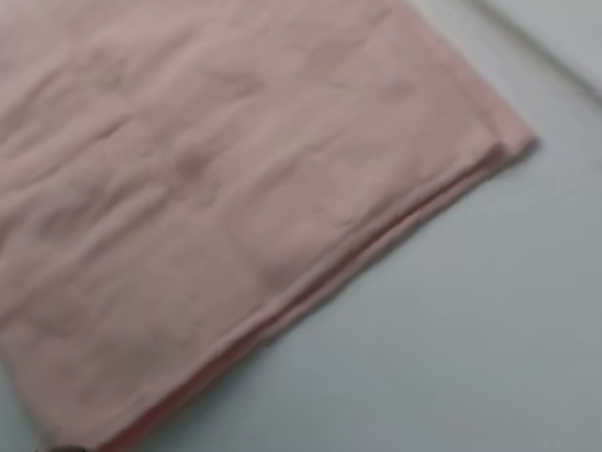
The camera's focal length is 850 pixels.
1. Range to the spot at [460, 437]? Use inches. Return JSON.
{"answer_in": 12.2}
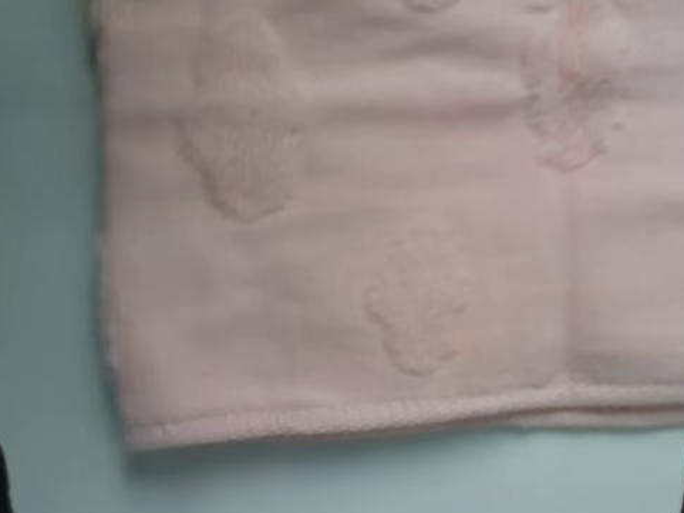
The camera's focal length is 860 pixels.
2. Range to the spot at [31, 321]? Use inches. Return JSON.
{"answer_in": 8.7}
